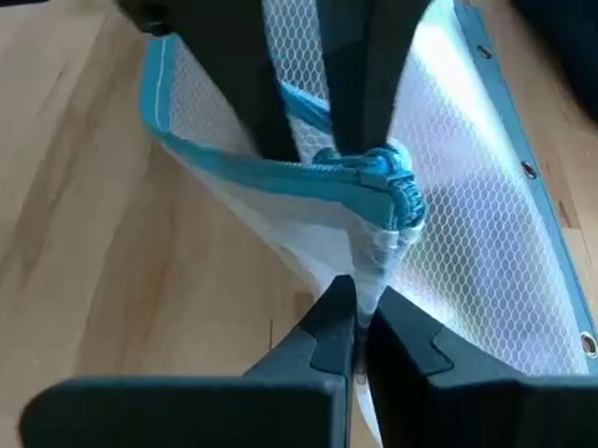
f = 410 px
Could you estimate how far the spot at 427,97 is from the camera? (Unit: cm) 22.3 cm
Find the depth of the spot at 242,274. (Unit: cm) 19.7 cm
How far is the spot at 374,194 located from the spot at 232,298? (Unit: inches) 4.6 in
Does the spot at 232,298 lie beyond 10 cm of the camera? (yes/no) yes
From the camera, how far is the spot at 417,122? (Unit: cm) 21.8 cm
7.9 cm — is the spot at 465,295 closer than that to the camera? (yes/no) no
